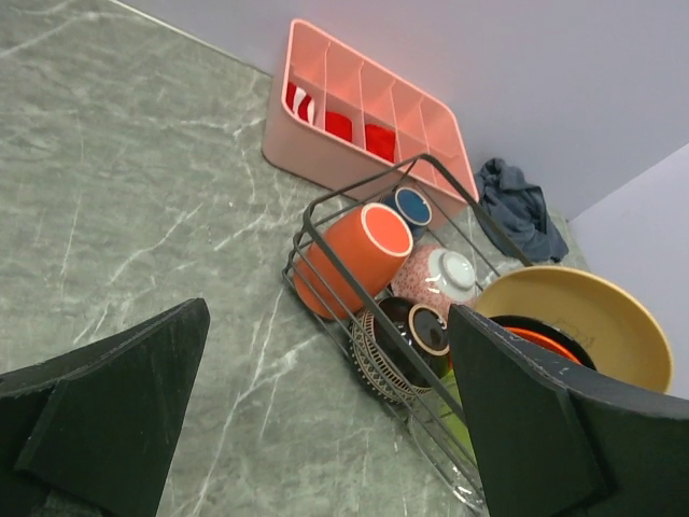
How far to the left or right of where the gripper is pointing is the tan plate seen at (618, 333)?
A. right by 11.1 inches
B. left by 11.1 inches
A.

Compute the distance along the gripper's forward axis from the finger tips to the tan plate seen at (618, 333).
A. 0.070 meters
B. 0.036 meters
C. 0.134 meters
C.

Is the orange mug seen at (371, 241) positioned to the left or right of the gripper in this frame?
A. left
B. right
B.

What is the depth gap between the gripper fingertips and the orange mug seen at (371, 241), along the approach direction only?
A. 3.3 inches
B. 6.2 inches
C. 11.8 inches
B.

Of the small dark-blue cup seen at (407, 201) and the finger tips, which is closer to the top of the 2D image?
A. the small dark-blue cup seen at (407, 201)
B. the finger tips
A.

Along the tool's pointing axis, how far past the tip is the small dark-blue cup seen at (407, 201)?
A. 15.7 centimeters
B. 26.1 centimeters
B.

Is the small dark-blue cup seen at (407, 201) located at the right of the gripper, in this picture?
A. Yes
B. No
A.

